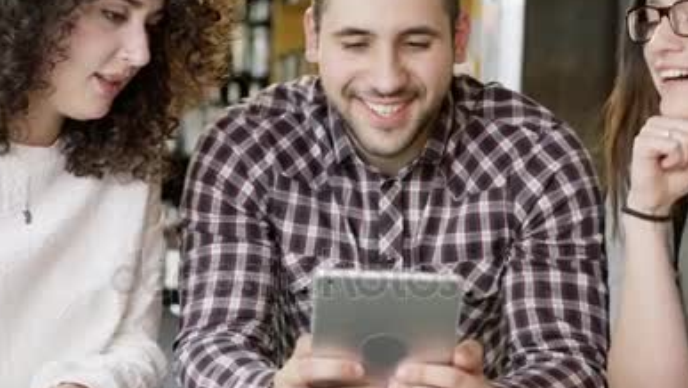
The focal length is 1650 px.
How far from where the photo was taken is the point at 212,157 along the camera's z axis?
2.40m

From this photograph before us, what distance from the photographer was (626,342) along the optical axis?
2318 mm

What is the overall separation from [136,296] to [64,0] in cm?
42

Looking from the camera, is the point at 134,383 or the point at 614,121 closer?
the point at 134,383

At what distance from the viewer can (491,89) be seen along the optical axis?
2549 millimetres

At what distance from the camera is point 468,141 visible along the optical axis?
2.46 m

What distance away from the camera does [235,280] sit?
229 centimetres

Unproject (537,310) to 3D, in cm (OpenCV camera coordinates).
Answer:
(27, 16, 230)

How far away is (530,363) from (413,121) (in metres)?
0.38

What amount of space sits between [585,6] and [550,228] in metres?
2.29

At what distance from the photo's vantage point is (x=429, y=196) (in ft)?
7.95

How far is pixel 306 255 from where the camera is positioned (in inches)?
93.9

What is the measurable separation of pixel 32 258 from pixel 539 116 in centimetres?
80

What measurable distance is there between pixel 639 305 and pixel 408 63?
1.53 ft

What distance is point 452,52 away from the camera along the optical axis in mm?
2426

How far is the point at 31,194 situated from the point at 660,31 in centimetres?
93

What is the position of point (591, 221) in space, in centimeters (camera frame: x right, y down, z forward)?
(36, 4, 239)

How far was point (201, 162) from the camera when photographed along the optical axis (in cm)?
240

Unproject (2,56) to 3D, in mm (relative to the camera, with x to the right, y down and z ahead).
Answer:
(-464, -187, 2224)
